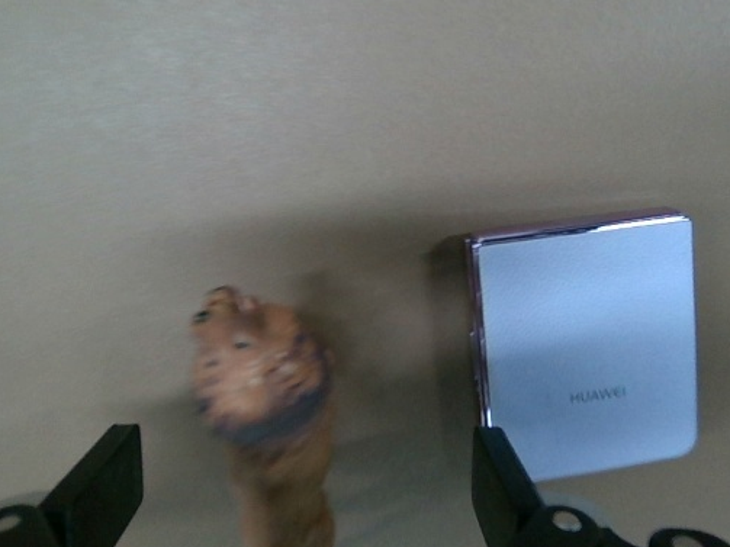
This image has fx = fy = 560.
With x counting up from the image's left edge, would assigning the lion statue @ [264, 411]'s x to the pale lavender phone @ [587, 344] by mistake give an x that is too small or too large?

too small

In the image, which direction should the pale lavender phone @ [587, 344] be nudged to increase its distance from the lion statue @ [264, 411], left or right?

right

